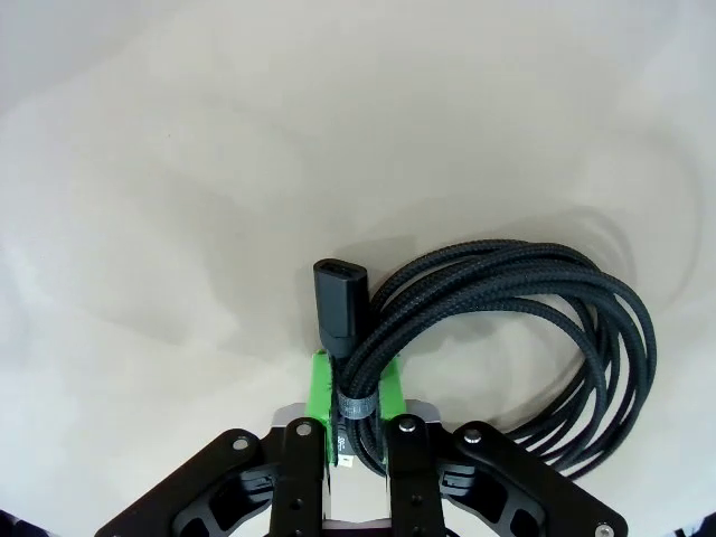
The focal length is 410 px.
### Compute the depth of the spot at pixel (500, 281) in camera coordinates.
11.7 centimetres

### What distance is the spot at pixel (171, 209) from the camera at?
12.5 centimetres

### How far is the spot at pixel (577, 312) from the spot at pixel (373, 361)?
7.7 centimetres

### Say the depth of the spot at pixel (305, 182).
12.2 centimetres

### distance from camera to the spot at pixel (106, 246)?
13.0 centimetres

